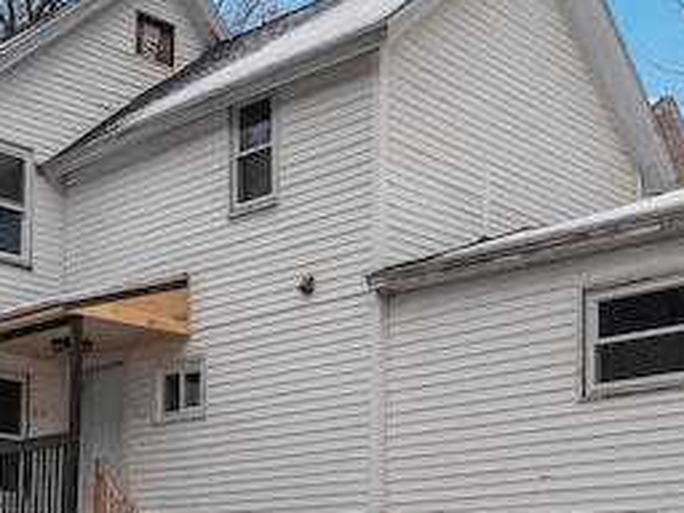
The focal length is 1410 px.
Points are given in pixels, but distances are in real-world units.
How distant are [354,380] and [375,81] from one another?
2.81m

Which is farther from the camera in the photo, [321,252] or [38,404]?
[38,404]

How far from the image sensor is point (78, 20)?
17423mm

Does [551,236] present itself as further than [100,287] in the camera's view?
No

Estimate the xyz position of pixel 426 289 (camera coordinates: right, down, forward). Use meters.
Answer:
(0.73, 0.29, 12.13)

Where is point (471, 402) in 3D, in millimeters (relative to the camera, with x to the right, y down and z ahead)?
(1071, 1203, 11559)

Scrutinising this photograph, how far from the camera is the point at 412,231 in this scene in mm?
13068

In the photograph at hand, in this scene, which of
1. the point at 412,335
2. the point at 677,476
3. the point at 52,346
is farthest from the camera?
the point at 52,346

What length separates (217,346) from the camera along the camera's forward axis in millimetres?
13994

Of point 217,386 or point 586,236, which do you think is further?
point 217,386

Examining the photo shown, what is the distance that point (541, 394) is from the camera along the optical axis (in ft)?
36.2

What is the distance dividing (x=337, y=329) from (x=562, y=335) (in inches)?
99.9

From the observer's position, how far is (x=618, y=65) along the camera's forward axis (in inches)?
643

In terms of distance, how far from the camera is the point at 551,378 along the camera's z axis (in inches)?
432

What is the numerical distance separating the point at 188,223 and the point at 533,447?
521cm

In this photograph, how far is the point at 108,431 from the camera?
15.1 meters

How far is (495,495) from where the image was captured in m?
11.2

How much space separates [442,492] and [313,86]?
4.31 meters

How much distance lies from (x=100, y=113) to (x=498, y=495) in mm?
8427

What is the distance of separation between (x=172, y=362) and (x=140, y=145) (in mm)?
2574

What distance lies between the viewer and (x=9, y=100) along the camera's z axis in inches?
647

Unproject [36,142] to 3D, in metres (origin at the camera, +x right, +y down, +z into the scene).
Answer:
(-3.52, -1.30, 16.62)

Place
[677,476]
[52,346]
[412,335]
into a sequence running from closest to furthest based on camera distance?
[677,476]
[412,335]
[52,346]
